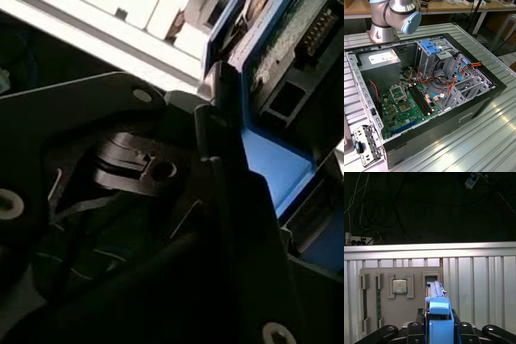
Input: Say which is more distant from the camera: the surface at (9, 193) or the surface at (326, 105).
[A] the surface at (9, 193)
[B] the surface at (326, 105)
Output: [B] the surface at (326, 105)
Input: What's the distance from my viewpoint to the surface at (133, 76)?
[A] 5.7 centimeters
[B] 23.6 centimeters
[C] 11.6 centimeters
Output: [C] 11.6 centimeters
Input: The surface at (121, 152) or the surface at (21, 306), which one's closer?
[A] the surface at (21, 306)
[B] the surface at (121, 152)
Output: [A] the surface at (21, 306)
